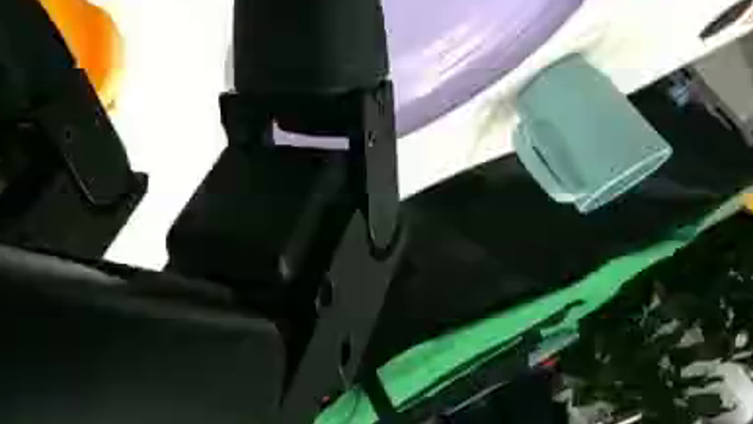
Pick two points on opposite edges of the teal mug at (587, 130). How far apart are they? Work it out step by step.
True size: about 8.7 cm
Opposite edges: (535, 179), (626, 96)
Size in pixels = sqrt((626 - 535)^2 + (179 - 96)^2) = 123 px
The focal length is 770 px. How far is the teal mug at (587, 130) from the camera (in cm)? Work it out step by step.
Distance from the camera = focal length * true size / size in pixels = 770 * 8.7 / 123 = 54.5 cm
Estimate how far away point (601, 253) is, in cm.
103.9
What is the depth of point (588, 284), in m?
1.091
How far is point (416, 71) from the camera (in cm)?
41.9
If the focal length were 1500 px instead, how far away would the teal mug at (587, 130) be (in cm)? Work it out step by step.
Distance from the camera = focal length * true size / size in pixels = 1500 * 8.7 / 123 = 106.1 cm
